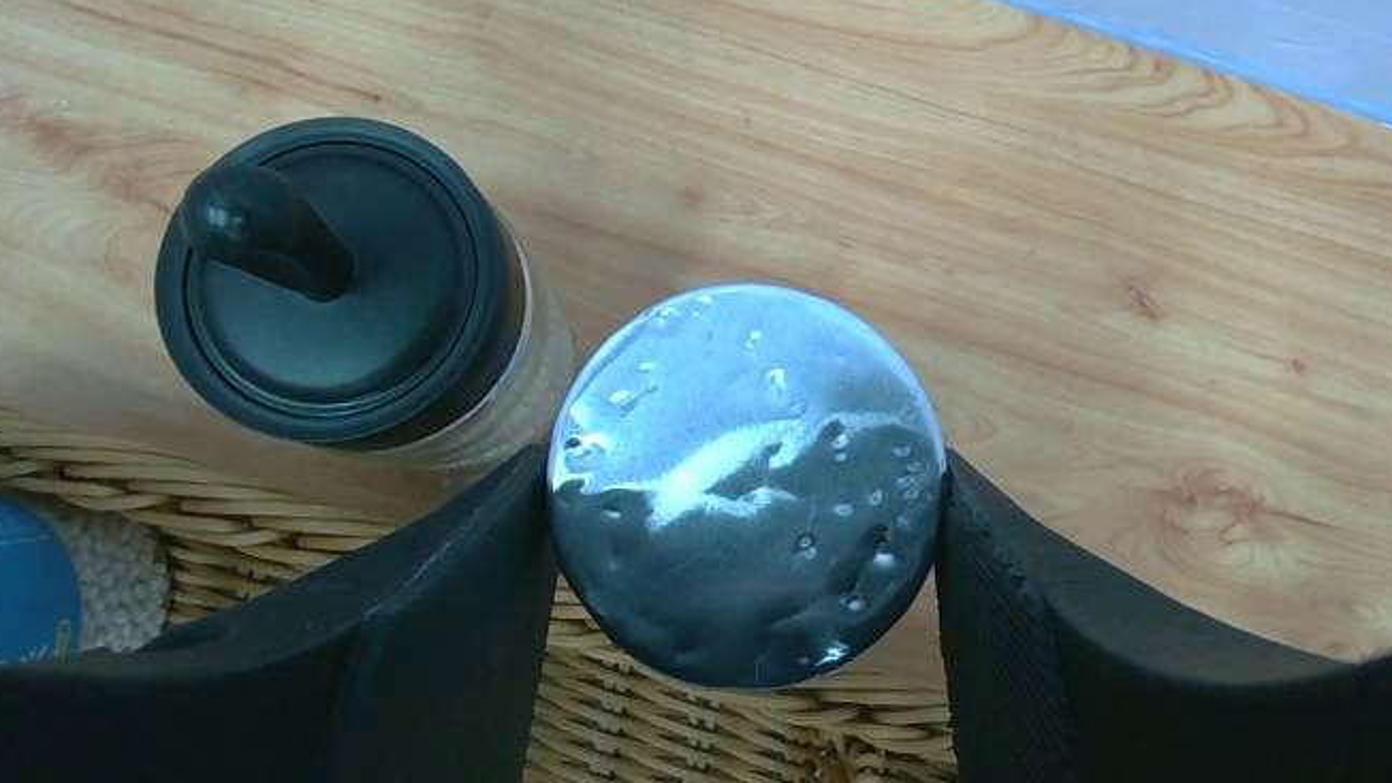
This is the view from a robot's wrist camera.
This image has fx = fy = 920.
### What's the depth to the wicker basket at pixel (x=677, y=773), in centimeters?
25.3 cm

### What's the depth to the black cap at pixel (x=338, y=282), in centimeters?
16.0 cm

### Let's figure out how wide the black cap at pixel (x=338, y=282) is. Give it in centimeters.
6.5 cm

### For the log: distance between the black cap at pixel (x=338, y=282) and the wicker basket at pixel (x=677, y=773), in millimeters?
166 mm

